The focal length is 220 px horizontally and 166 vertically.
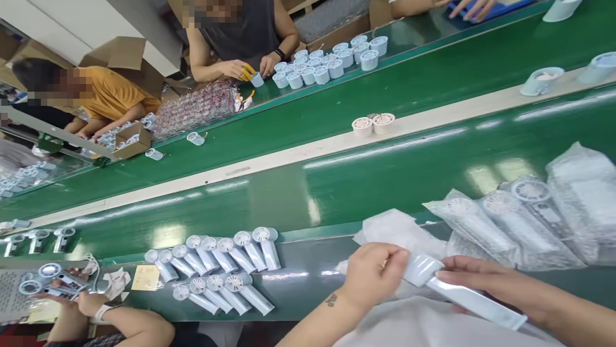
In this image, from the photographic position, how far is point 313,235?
2.016 feet

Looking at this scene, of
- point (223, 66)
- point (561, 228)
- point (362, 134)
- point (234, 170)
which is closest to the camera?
point (561, 228)

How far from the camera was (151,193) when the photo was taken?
2.955 feet

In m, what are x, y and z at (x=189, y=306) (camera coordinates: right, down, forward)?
(-0.363, 0.538, 0.562)

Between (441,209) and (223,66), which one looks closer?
(441,209)

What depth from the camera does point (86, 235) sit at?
2.891 feet

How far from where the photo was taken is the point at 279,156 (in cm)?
80.7

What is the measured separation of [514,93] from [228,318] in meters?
1.11

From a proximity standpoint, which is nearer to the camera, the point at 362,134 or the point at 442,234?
the point at 442,234

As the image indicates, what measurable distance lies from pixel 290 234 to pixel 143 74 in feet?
8.04

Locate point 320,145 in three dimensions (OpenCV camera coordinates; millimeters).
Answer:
(34, -118, 773)

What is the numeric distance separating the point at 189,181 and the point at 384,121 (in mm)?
752

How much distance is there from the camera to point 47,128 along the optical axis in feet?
2.87

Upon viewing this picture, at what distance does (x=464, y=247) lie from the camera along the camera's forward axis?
505 millimetres

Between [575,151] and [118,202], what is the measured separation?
1454mm

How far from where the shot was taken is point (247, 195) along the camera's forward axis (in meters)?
0.75

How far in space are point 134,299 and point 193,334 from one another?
0.886ft

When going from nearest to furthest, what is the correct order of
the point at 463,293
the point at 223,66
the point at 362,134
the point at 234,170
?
the point at 463,293
the point at 362,134
the point at 234,170
the point at 223,66

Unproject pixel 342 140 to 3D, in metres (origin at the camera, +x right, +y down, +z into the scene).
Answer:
(0.103, -0.133, 0.762)

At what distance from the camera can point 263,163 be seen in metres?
0.81

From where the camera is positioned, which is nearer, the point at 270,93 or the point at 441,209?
the point at 441,209

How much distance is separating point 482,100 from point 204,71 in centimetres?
108.6

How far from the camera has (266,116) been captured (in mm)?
945
